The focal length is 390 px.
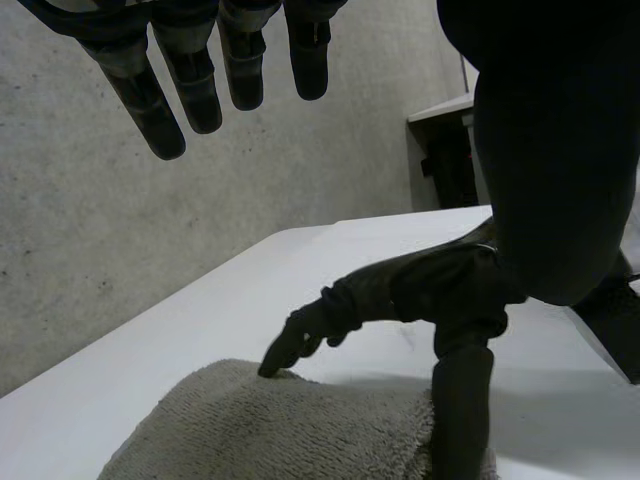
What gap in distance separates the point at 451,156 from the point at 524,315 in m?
1.62

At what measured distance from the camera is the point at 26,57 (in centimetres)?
57.2

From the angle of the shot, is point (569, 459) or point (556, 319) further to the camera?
point (556, 319)

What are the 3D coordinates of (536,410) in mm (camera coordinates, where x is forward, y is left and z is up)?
(265, -147, -114)

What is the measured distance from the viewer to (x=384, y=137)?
1513 millimetres

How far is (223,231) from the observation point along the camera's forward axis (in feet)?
2.80

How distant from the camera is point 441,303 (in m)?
0.21

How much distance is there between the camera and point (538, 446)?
0.790 feet

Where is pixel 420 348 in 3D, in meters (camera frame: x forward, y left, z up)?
(0.364, -0.092, -0.098)

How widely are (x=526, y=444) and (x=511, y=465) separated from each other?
0.78 inches

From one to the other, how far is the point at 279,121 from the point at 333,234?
15.65 inches

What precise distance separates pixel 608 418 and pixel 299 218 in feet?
2.88

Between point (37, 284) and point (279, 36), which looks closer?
point (37, 284)

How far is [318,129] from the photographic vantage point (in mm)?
1162

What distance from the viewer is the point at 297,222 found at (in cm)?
106.1

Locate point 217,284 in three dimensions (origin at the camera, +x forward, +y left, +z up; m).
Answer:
(0.718, 0.189, -0.075)

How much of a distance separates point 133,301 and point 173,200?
0.20 meters

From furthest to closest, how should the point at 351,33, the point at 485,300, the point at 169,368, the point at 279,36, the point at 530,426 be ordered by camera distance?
1. the point at 351,33
2. the point at 279,36
3. the point at 169,368
4. the point at 530,426
5. the point at 485,300

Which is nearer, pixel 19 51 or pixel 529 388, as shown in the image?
pixel 529 388

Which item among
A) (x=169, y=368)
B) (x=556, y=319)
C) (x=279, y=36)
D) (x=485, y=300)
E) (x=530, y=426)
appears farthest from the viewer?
(x=279, y=36)

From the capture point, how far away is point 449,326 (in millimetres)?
210

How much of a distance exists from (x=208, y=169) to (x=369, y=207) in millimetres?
692

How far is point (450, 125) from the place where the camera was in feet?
5.93
